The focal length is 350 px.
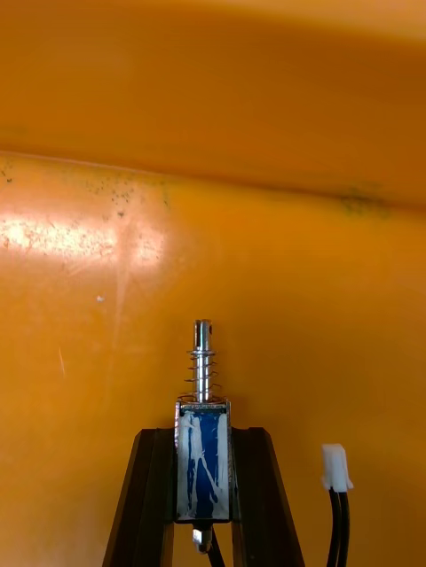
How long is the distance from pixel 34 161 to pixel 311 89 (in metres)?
0.092

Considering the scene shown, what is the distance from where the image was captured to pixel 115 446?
11.0 cm

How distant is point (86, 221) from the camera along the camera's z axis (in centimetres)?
11.5

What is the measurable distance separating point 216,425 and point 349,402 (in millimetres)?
49

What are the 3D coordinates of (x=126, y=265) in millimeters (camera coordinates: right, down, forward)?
(-26, -3, 115)

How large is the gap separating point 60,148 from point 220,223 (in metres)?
0.056

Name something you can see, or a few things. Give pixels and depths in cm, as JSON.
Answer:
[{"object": "black lead", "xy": [335, 464], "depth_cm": 11.3}]

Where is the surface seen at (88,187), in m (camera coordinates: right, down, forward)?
(-0.039, -0.029, 0.116)

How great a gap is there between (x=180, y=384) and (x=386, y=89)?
9.5 cm

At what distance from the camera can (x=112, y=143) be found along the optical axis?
3.95 inches

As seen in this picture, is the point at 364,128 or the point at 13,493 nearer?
the point at 364,128

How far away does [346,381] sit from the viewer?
11.5 cm

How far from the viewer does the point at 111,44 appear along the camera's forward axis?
62 mm

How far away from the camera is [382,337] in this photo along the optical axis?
117mm

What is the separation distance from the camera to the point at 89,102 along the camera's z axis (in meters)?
0.081

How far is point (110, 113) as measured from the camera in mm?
85

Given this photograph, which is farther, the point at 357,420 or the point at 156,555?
the point at 357,420
